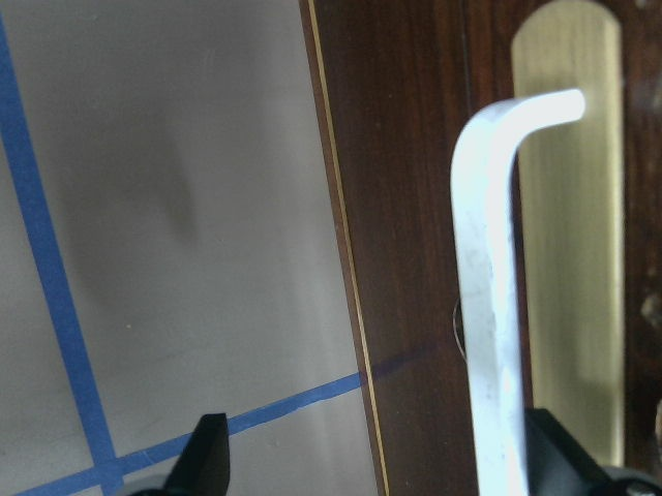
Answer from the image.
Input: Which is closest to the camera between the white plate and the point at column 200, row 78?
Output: I can't find the white plate in this picture.
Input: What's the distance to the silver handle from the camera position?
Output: around 118 mm
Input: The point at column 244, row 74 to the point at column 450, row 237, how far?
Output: around 136 mm
